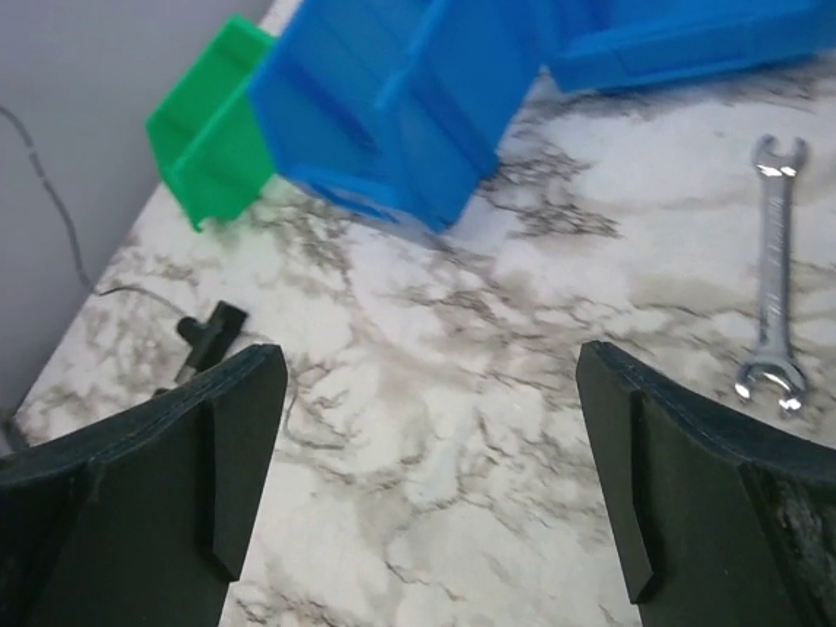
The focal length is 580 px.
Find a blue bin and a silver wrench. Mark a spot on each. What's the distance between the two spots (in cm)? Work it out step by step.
Blue bin: pixel (386, 94), depth: about 31.5 cm
Silver wrench: pixel (769, 363), depth: about 26.6 cm
Difference across the image: about 23.2 cm
Depth difference = 31.5 - 26.6 = 4.9 cm
Total distance = sqrt(difference across the image^2 + depth difference^2) = sqrt(23.2^2 + 4.9^2) = 23.7 cm
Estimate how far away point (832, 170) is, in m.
0.288
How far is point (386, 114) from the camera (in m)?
0.315
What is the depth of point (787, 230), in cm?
28.6
